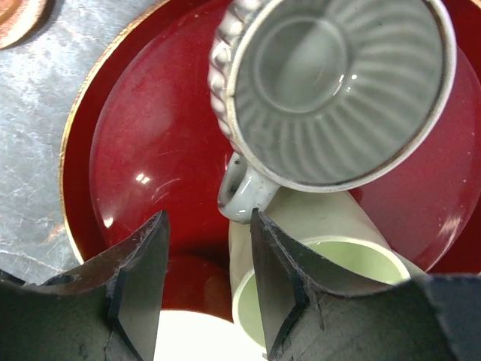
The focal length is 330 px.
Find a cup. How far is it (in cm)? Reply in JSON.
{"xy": [331, 71], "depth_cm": 15.4}
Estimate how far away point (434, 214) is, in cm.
24.3
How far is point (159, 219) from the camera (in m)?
0.129
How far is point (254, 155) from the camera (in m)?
0.137
